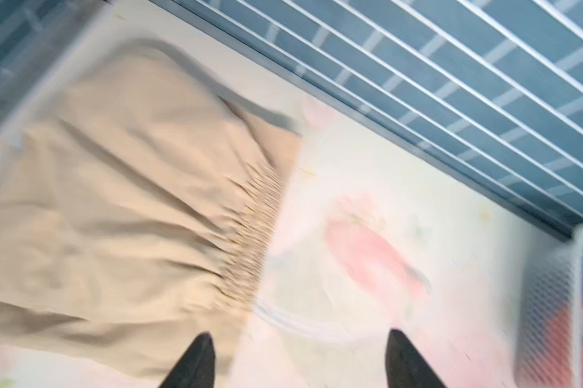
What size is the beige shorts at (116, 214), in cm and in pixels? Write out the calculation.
Physical span ≈ 29.0 cm
Edges: (17, 156), (253, 295)
Apparent span = √((253 - 17)² + (295 - 156)²) = 274 px
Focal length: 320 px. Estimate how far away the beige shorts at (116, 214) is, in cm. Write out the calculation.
Distance from the camera = focal length · physical span / apparent span = 320 · 29.0 / 274 = 33.9 cm
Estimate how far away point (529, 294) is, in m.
0.52
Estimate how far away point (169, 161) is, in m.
0.39
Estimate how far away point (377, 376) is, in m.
0.41
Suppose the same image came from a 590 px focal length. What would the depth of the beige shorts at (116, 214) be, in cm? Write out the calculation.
Distance from the camera = focal length · physical span / apparent span = 590 · 29.0 / 274 = 62.4 cm
